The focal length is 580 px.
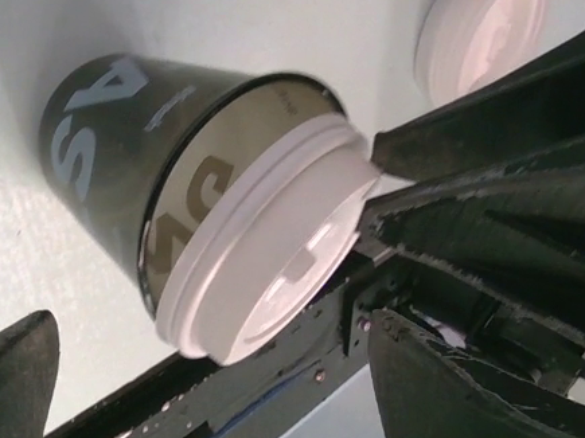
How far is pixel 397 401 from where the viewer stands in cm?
12.7

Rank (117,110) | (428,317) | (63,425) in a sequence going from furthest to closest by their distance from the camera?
(428,317) → (63,425) → (117,110)

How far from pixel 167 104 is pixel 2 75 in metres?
0.07

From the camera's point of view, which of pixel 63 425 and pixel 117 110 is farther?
pixel 63 425

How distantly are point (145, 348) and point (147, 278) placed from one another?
0.540ft

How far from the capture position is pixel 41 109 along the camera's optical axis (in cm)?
20.7

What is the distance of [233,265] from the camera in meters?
0.14

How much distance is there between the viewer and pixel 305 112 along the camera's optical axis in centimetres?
15.8

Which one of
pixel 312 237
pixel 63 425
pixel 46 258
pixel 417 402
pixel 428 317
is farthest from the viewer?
pixel 428 317

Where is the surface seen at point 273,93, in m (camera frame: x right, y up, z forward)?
(-0.006, 0.033, 0.157)

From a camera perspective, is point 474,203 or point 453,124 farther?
point 453,124

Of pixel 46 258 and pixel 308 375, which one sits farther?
pixel 308 375

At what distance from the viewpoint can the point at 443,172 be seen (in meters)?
0.20

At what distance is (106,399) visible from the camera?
29.9cm

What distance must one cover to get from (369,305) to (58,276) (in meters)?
0.28

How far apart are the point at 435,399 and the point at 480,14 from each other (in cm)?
30.7

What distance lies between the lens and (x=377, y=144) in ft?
0.66

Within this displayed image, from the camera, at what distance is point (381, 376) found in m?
0.14

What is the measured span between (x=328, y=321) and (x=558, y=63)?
296 mm

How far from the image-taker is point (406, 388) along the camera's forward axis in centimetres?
12.1

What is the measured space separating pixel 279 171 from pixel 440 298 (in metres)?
0.36

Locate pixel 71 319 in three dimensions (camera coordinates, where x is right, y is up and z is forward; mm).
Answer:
(-103, -47, 256)

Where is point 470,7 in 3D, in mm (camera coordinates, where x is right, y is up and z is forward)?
(102, 123, 359)
